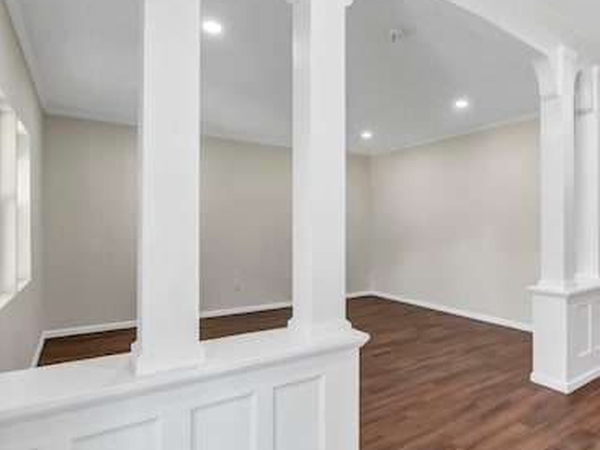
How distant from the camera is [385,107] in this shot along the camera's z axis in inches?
181

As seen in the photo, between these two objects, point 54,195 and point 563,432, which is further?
point 54,195

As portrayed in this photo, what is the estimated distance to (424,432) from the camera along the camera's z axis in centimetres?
243

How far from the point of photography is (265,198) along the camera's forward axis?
6630mm

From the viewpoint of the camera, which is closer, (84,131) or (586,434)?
(586,434)

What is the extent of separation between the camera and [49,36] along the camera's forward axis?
336cm

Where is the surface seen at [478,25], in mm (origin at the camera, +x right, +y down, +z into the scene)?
(1167, -1296, 2388)

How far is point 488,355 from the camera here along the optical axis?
3.75 m

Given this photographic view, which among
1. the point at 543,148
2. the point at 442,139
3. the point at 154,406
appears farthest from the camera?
the point at 442,139

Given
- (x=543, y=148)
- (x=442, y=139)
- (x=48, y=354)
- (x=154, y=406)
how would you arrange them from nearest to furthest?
1. (x=154, y=406)
2. (x=543, y=148)
3. (x=48, y=354)
4. (x=442, y=139)

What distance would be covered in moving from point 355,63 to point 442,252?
11.8 ft

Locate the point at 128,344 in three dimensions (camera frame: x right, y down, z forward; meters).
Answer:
(-1.88, 1.36, 4.93)

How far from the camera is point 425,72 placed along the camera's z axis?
3.54 metres

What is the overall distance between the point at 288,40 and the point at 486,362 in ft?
11.1

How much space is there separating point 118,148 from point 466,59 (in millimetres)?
4529

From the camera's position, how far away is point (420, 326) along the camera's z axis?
16.6 feet

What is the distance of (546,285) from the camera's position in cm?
294

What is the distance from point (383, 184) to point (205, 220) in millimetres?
3210

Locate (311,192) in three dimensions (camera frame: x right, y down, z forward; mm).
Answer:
(68, -144, 1743)

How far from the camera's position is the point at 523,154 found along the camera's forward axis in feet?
15.2

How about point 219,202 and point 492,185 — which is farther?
point 219,202

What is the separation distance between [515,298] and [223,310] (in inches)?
166

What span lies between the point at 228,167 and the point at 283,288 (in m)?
2.16
